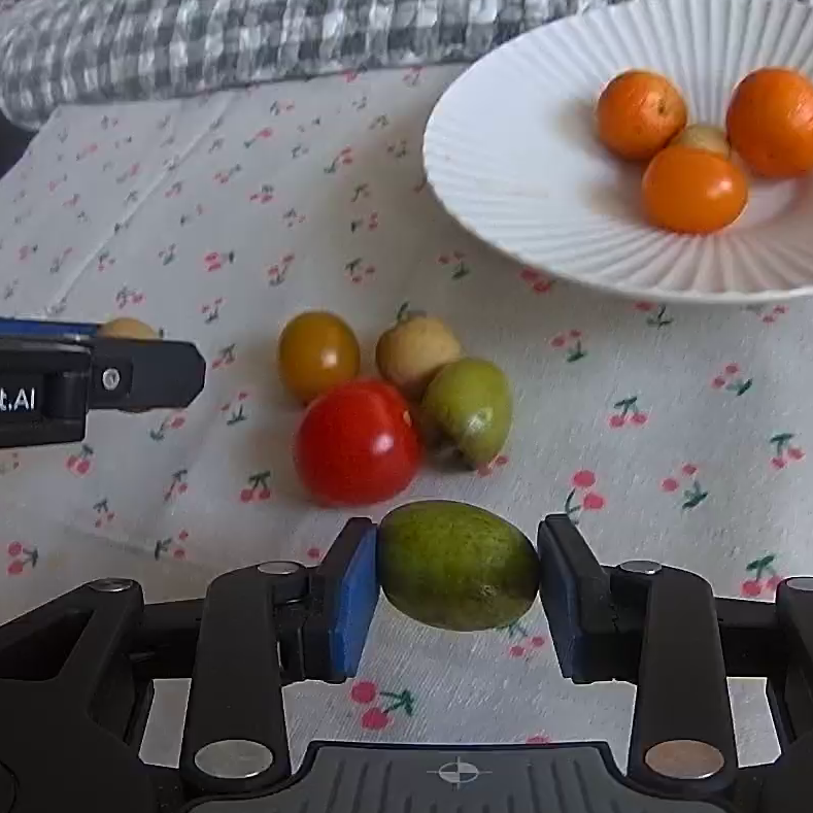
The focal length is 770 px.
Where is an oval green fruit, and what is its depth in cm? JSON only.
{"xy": [456, 562], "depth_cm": 12.6}
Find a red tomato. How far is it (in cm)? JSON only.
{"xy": [356, 442], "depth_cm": 21.6}
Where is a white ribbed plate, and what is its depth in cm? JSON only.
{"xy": [520, 174], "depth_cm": 29.1}
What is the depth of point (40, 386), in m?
0.132
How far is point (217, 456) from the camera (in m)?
0.254
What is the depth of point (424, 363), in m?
0.241
